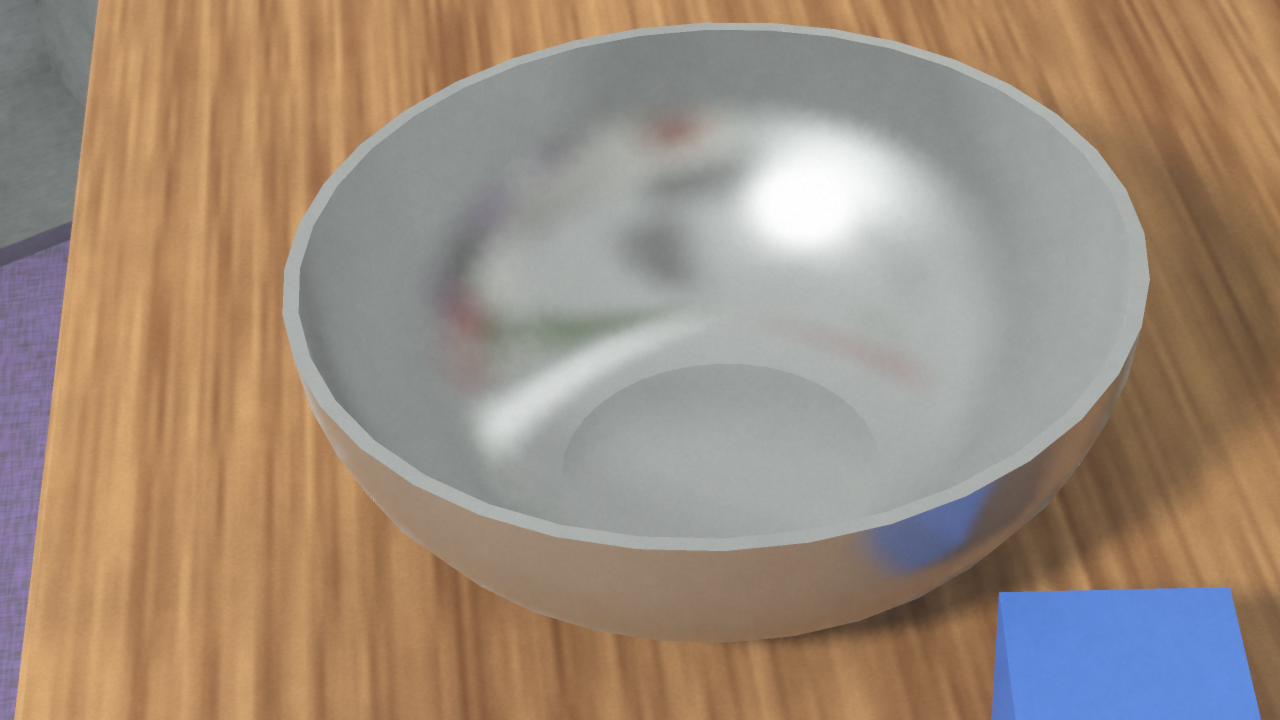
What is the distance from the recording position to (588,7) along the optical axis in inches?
25.51

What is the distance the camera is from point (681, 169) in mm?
538

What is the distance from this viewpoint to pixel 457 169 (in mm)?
519

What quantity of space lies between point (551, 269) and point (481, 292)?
0.018 meters

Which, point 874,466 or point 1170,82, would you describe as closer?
point 874,466

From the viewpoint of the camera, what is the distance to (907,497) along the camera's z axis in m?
0.489

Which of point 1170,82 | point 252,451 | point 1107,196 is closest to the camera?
point 1107,196

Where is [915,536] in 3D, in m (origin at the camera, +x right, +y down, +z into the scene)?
(0.046, 0.030, 0.411)

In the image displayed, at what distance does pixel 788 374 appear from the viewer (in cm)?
52.2

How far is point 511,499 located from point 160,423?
85mm

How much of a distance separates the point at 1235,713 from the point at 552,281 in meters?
0.188

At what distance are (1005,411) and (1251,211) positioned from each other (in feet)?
0.355

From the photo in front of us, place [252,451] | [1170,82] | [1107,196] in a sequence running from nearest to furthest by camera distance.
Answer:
[1107,196] < [252,451] < [1170,82]

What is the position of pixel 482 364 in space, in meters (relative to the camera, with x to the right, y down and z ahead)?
(-0.033, 0.001, 0.515)

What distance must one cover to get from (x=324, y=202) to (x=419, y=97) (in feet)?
0.456

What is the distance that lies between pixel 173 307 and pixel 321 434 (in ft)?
0.196

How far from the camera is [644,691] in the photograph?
0.459 m

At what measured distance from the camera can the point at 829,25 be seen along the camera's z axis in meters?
0.635

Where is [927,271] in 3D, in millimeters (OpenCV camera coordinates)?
(61, -19, 521)

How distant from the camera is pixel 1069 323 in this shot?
0.486 metres

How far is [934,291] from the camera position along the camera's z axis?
0.519 meters

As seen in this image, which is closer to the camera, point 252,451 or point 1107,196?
point 1107,196
